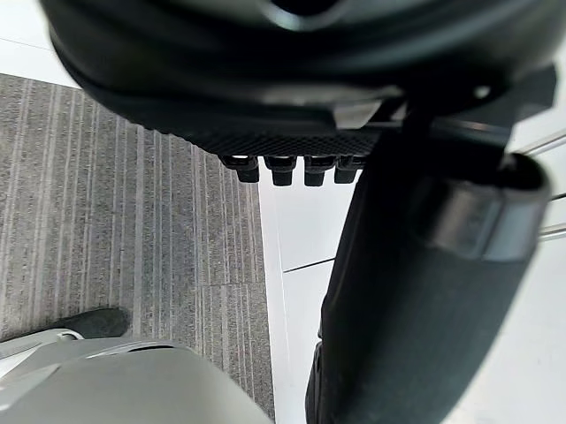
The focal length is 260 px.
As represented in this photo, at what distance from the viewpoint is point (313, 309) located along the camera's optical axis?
0.478 meters

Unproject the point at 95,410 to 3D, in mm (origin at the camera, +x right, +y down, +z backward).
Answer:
(-98, 92, -127)

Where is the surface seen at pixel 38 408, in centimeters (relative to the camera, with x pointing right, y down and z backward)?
(-12.2, 8.8, -12.1)

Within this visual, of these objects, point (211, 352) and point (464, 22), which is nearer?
point (464, 22)

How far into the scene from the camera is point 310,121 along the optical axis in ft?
0.174

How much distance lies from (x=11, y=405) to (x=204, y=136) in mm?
170

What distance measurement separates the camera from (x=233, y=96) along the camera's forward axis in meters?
0.049

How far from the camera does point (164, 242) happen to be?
1.877ft

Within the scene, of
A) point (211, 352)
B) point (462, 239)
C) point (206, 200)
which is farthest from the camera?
point (206, 200)

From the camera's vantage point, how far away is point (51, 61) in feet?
1.606

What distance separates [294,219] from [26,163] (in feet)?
1.695

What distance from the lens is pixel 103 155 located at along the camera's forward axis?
1.817ft

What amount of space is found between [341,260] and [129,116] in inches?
2.19

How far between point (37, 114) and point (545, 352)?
833 millimetres

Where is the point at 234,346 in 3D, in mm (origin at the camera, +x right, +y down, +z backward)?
(-134, 277, -593)

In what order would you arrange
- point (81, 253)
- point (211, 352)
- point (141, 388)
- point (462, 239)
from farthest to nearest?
point (211, 352) → point (81, 253) → point (141, 388) → point (462, 239)

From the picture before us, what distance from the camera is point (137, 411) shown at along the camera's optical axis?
137 mm

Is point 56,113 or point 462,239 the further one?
point 56,113

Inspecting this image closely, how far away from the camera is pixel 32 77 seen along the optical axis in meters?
0.515

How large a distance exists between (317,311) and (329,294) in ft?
1.429

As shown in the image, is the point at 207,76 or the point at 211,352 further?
the point at 211,352

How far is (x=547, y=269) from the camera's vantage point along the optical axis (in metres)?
0.204

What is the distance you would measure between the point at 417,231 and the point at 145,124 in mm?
62
